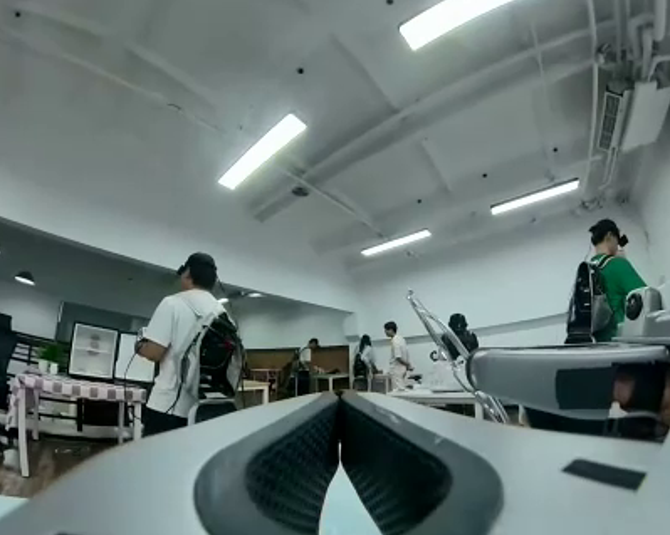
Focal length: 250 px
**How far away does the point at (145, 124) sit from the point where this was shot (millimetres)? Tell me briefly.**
In this image, the depth of the point at (145, 124) is roughly 2452 millimetres.

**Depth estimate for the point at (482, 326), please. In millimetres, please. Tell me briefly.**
The point at (482, 326) lies at roughly 3954 millimetres from the camera.

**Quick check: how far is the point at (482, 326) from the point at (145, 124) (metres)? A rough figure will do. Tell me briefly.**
Measured point to point, the point at (482, 326) and the point at (145, 124) are 5.82 metres apart.

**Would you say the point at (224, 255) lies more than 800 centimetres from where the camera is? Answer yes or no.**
No.

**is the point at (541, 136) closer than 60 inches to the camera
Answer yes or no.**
No.

